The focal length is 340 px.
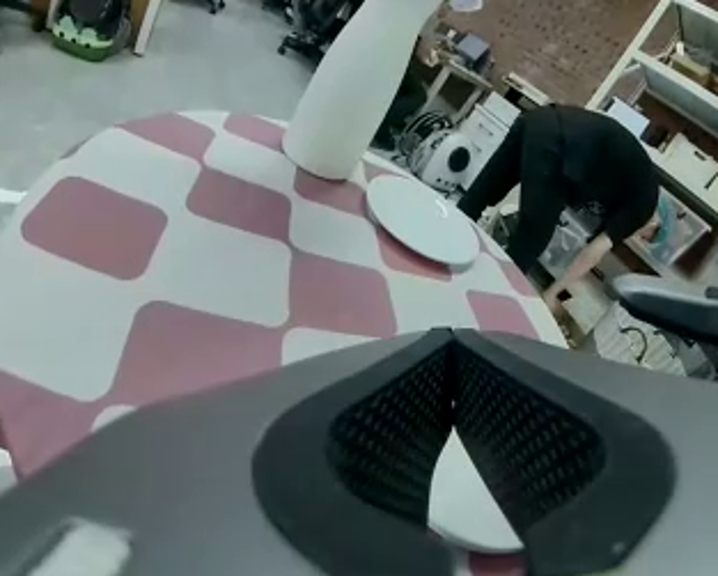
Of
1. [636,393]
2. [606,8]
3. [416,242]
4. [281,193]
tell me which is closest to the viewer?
[636,393]

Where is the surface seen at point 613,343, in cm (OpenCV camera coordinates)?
(87.2, 25.6, 106.7)

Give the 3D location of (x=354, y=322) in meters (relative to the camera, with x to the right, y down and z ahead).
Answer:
(-0.003, 0.025, 0.264)

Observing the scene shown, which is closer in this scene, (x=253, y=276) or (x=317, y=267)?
(x=253, y=276)

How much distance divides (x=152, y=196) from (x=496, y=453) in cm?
26.3

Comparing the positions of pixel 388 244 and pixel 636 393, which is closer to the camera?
pixel 636 393

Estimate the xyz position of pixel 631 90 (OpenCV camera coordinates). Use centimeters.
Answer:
(181.9, -122.5, 158.2)

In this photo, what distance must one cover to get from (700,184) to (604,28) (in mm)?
1589

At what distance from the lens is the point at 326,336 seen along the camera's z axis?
245 mm

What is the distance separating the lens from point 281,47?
2.507 metres

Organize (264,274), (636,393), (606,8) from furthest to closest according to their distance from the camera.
(606,8) → (264,274) → (636,393)

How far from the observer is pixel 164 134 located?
0.947ft

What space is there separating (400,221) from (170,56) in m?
2.051

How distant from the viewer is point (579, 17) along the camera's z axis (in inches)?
69.24

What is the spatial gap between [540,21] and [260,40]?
8.115 feet

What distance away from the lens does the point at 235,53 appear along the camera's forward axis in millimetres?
2071

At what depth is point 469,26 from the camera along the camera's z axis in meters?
2.538

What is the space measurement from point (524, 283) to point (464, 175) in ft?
6.307

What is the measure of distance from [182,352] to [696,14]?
238.1cm

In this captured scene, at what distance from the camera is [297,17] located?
2.515m

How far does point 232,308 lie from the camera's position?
0.226 meters

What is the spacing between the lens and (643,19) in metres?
1.407

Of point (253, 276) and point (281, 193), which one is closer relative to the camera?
point (253, 276)
